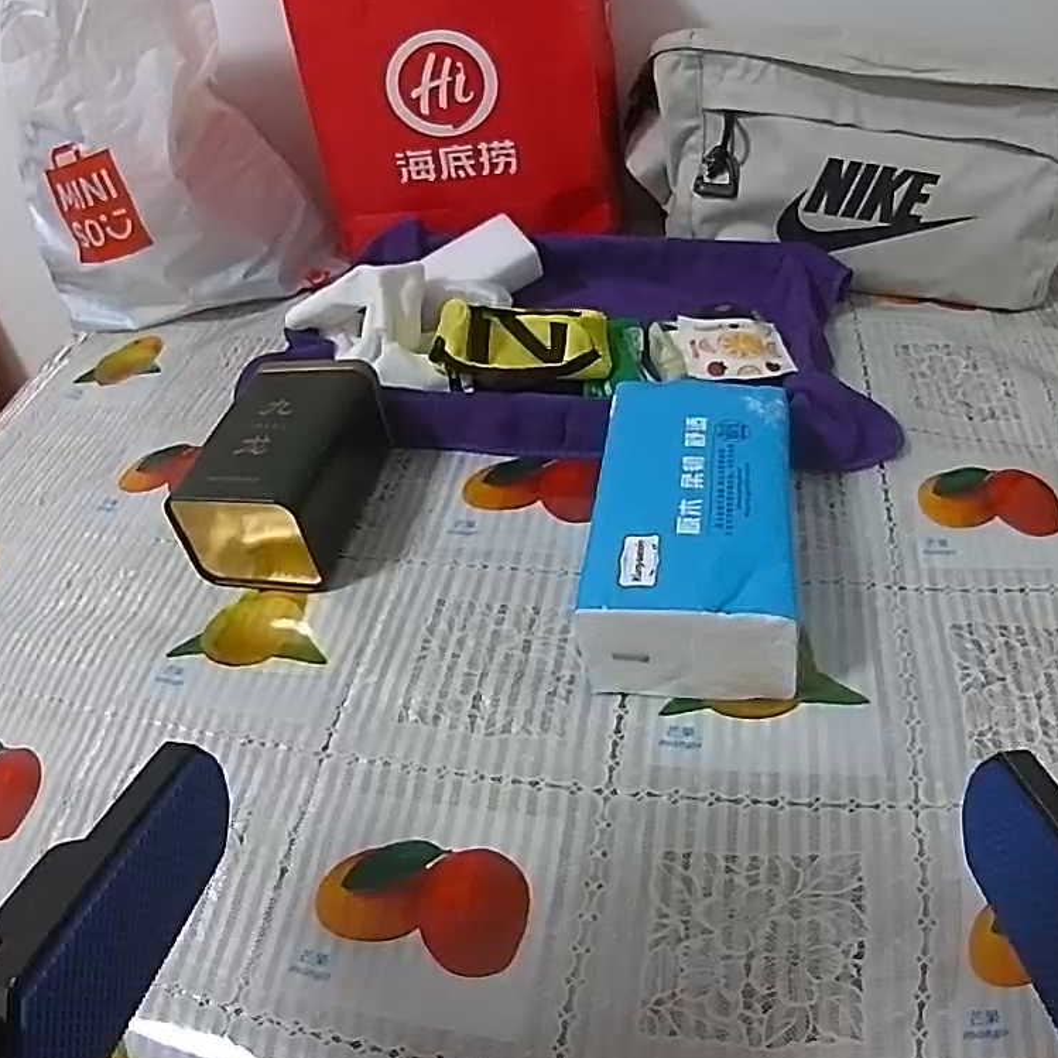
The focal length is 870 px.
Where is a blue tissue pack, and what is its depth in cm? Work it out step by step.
Pixel: (692, 565)
Edge pixels: (588, 539), (793, 539)
Size in pixels = 793 - 588 = 205 px
Actual size ≈ 8.4 cm
Depth = focal length × actual size / size in pixels = 870 × 8.4 / 205 = 35.6 cm
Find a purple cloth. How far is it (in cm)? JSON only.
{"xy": [646, 278], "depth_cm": 61.9}
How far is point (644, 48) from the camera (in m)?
0.662
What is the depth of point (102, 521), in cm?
48.4
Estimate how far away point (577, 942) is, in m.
0.283
